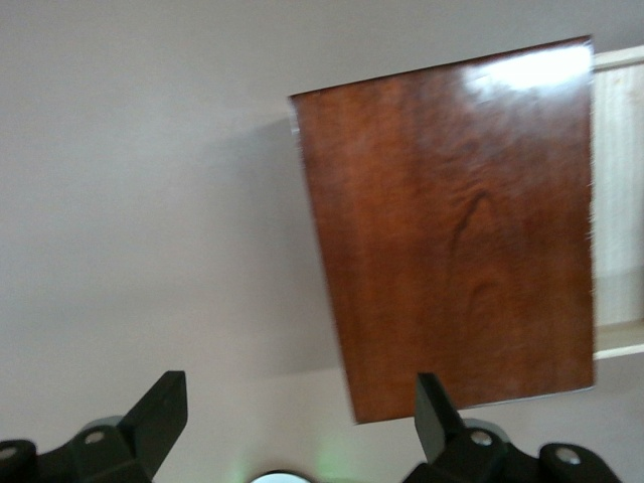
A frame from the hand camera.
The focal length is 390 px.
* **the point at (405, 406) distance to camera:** 42 cm
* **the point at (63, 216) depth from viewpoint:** 59 cm
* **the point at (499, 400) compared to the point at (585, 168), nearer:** the point at (585, 168)
